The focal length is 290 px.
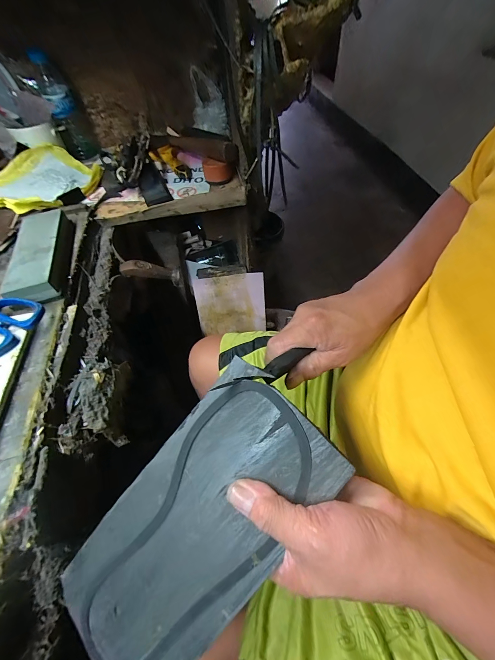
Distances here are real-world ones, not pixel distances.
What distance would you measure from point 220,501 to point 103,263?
16.29 inches

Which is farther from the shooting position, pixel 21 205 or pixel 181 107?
pixel 181 107

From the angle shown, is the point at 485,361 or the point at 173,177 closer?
the point at 485,361

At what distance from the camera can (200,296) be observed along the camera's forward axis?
2.464ft

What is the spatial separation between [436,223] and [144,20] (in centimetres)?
73.5

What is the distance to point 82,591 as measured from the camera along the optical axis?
0.790 feet

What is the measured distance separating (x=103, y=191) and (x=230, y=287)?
339 mm

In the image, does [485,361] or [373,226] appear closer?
[485,361]

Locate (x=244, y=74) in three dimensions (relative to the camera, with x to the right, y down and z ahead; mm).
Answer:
(-5, -370, 423)

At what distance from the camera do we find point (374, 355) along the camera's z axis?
1.017 ft

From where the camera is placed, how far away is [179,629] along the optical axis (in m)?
0.215

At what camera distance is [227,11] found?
380mm

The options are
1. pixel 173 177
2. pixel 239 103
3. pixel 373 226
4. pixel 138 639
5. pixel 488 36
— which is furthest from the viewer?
pixel 373 226

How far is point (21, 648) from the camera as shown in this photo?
0.704 ft

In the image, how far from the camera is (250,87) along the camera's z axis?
441mm

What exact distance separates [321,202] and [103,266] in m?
1.750

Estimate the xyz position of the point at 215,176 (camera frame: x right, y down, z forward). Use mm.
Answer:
(-62, -294, 560)

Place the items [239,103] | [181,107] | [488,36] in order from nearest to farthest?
[239,103] < [181,107] < [488,36]

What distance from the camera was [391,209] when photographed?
204.9 centimetres

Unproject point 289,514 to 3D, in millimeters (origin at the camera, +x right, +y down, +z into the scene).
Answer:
(28, 124, 197)

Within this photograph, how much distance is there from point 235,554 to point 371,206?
7.317ft

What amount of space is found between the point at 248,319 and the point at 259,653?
60.6 centimetres

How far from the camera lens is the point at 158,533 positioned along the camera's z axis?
9.21 inches
